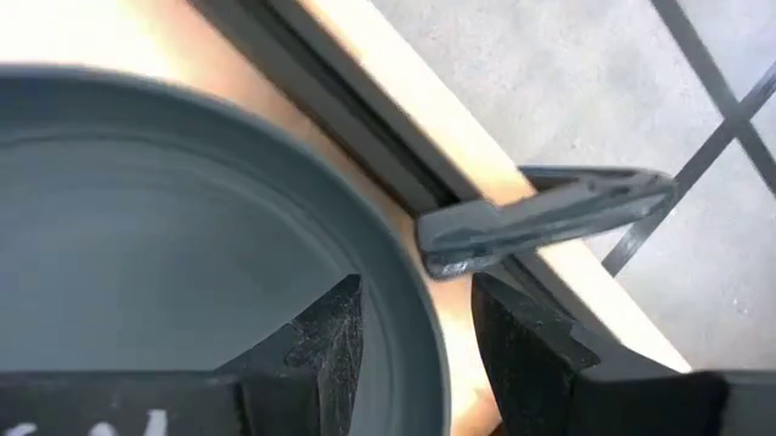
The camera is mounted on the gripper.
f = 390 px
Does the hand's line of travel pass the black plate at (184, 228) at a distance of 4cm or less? no
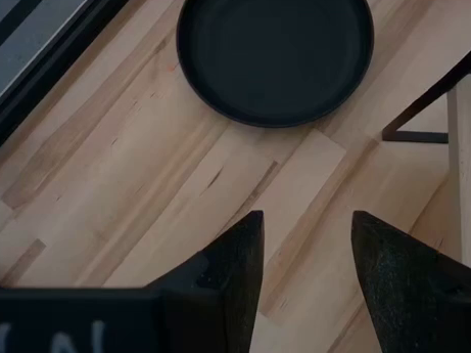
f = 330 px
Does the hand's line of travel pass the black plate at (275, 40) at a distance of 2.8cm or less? no
